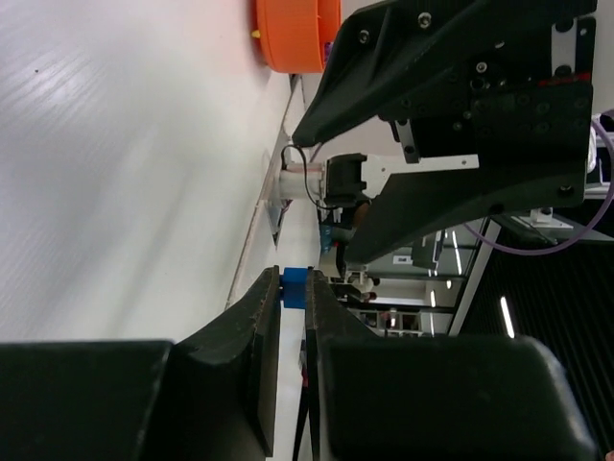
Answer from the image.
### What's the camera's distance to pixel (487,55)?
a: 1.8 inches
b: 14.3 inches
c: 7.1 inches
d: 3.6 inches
c

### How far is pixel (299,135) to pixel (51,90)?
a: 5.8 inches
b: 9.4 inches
a

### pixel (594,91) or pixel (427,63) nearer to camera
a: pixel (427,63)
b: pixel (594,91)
a

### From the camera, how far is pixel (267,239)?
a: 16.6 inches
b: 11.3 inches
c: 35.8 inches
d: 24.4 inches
d

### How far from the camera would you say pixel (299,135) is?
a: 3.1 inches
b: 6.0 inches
b

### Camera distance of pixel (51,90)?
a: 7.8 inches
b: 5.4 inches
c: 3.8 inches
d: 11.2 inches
a

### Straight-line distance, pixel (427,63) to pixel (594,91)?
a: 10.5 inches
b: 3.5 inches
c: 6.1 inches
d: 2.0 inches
b

